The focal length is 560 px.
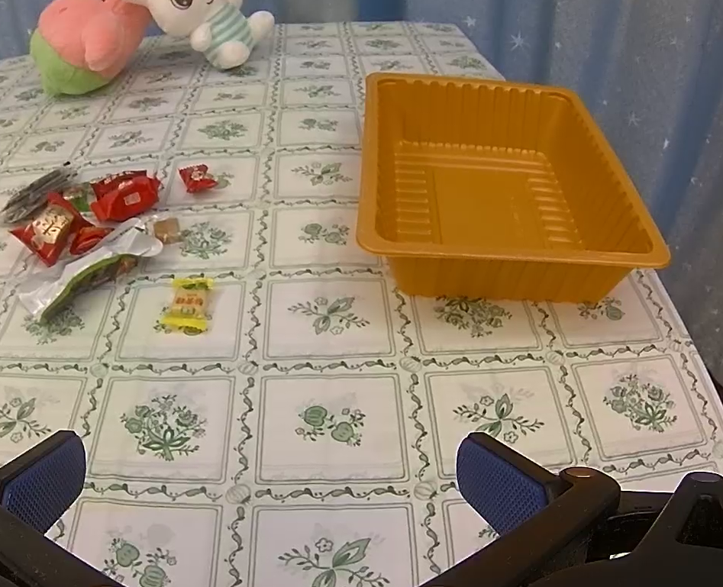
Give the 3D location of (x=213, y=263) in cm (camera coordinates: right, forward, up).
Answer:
(-11.1, 42.2, 2.3)

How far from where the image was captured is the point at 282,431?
0.32m

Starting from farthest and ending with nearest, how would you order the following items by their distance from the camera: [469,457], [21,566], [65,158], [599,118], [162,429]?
[599,118] → [65,158] → [162,429] → [469,457] → [21,566]

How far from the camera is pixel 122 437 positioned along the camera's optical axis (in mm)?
310

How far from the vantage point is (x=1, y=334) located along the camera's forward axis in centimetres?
36.0

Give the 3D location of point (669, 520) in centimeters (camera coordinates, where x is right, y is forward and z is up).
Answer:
(4.7, 7.1, -3.3)

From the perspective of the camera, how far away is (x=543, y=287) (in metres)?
0.38

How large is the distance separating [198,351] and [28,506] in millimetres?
278

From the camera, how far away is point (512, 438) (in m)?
0.32

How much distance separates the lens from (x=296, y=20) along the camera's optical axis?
34.10 inches

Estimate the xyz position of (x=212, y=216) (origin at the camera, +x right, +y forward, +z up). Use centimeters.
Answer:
(-12.3, 46.4, 6.5)

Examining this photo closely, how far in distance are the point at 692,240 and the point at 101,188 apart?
3.925 ft

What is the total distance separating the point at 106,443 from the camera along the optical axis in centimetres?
30.6

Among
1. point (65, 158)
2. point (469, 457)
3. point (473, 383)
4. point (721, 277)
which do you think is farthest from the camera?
point (721, 277)

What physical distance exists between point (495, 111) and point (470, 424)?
335 millimetres

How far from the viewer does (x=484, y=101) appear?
53.2cm

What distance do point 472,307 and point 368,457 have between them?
0.14 m

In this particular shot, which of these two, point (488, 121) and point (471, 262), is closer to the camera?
point (471, 262)

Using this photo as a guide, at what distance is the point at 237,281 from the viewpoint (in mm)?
408

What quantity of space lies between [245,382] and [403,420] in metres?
0.10

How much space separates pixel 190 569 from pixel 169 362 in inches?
5.54

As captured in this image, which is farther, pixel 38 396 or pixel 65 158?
pixel 65 158

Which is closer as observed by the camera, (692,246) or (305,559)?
(305,559)
